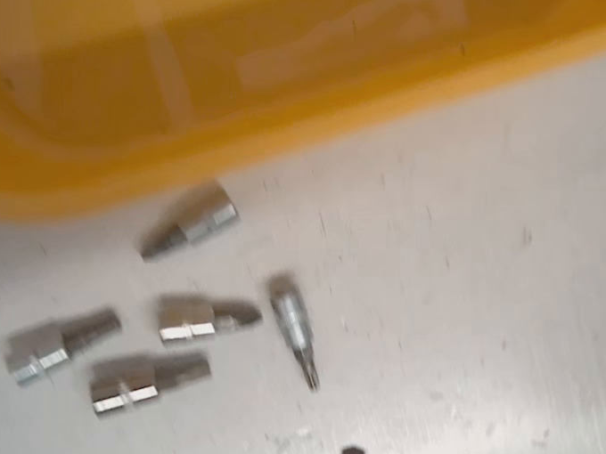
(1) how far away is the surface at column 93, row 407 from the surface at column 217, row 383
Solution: Around 4.1 cm, point to point.
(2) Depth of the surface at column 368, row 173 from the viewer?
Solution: Somewhere near 21.4 cm.
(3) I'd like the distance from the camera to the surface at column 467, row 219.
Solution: That's 22.3 cm.
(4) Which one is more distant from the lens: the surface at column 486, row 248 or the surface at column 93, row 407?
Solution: The surface at column 486, row 248 is the more distant one.
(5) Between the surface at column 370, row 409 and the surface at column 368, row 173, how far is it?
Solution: 8.1 cm
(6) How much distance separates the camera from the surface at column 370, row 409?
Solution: Maybe 21.8 cm.
